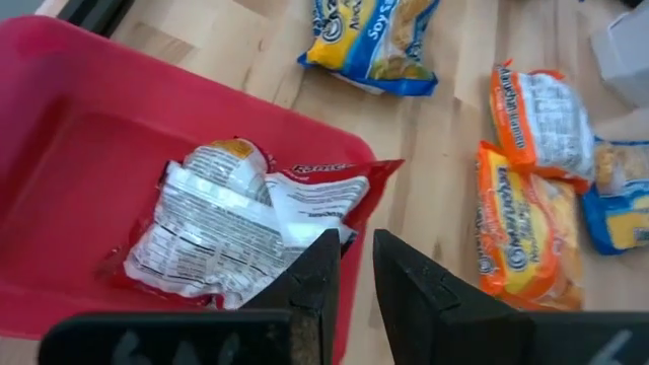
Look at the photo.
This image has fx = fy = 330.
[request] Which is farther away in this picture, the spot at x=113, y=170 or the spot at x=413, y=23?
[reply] the spot at x=413, y=23
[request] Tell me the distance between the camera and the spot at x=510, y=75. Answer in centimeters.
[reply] ~31.4 cm
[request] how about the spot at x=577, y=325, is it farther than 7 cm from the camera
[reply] no
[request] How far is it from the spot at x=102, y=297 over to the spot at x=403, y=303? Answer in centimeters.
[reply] ~17.8 cm
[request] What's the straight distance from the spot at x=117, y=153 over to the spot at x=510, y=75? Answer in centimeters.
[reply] ~33.7 cm
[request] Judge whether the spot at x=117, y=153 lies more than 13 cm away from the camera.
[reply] yes
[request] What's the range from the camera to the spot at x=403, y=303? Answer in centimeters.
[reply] ~7.5 cm
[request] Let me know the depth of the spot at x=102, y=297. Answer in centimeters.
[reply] ~17.8 cm
